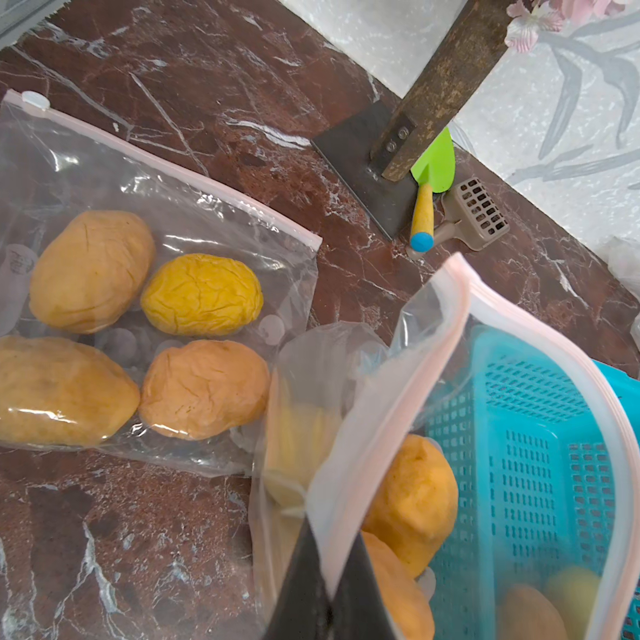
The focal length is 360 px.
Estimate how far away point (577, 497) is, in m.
0.41
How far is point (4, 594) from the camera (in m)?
0.21
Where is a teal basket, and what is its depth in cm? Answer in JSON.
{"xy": [511, 424], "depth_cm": 41.6}
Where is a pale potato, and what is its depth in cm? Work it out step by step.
Pixel: (93, 264)
Edges: (60, 329), (123, 211)
Span in pixels = √((123 - 60)² + (329 - 211)²) = 134 px
Physical span ≈ 8.4 cm
Depth = focal length × physical span / span in pixels = 360 × 8.4 / 134 = 22.6 cm
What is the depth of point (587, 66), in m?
0.45
